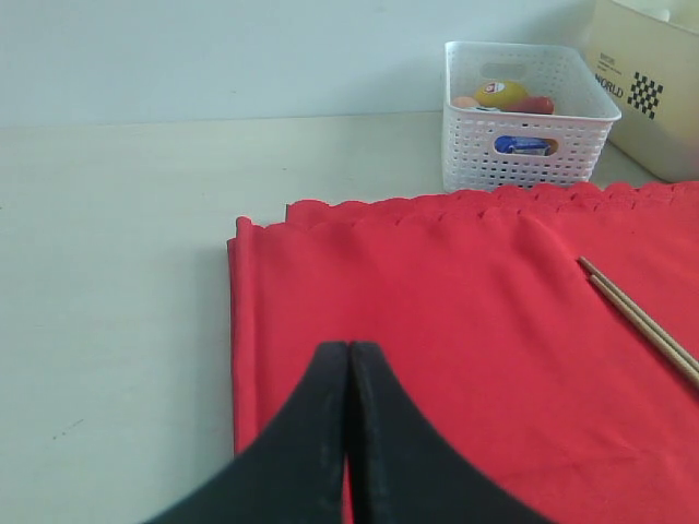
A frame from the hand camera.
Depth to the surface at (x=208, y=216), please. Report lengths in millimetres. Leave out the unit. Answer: 479
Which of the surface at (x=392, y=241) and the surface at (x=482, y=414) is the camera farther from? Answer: surface at (x=392, y=241)
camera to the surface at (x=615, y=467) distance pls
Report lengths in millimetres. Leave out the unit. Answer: 283
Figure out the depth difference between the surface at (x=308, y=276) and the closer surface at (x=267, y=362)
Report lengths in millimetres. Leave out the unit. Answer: 67
